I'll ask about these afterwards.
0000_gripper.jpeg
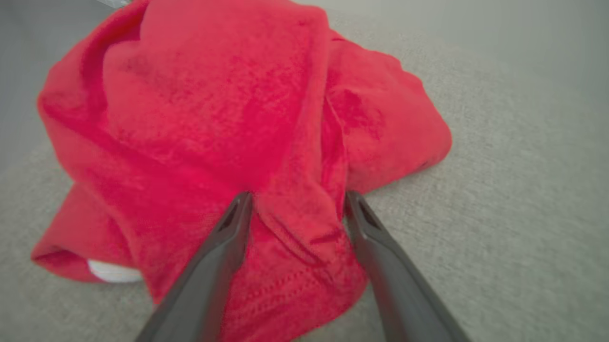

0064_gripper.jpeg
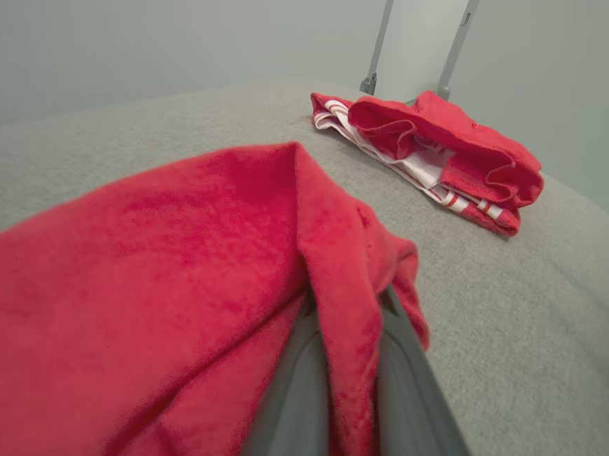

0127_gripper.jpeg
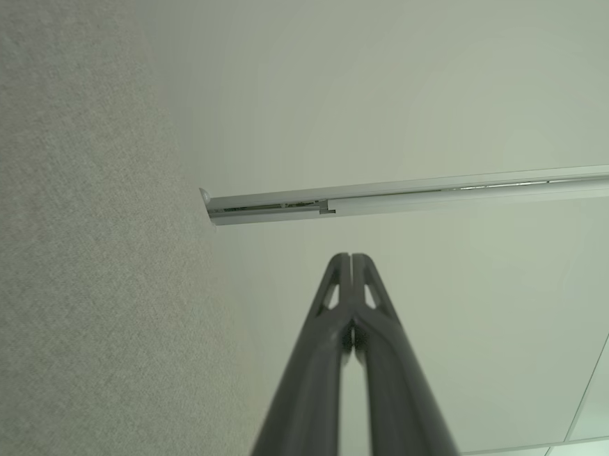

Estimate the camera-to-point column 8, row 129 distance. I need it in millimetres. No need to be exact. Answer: Depth: 181 millimeters.
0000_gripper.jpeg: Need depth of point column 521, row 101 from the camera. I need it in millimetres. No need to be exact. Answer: It's roughly 158 millimeters from the lens.
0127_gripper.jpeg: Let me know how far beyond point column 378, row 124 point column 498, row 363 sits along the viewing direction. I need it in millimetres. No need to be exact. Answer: 274 millimeters farther.
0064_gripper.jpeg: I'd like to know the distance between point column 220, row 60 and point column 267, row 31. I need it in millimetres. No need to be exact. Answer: Roughly 130 millimeters in a straight line.
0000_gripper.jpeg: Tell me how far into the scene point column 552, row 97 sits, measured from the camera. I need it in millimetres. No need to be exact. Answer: Point column 552, row 97 sits about 171 millimeters away.
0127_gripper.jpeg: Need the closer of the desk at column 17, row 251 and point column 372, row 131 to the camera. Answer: The desk at column 17, row 251 is in front.
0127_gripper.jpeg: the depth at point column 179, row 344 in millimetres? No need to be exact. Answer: Point column 179, row 344 sits about 305 millimeters away.
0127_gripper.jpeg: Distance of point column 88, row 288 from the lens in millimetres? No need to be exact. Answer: About 216 millimeters.
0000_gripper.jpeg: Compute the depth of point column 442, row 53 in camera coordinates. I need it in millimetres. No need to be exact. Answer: About 201 millimeters from the camera.
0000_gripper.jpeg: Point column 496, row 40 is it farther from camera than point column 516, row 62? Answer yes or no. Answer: Yes
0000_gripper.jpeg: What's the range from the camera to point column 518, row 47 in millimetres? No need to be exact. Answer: Depth: 437 millimeters.
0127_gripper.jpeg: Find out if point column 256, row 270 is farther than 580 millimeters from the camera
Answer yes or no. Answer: Yes
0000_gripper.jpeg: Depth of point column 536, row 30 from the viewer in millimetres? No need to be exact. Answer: Maybe 416 millimeters.
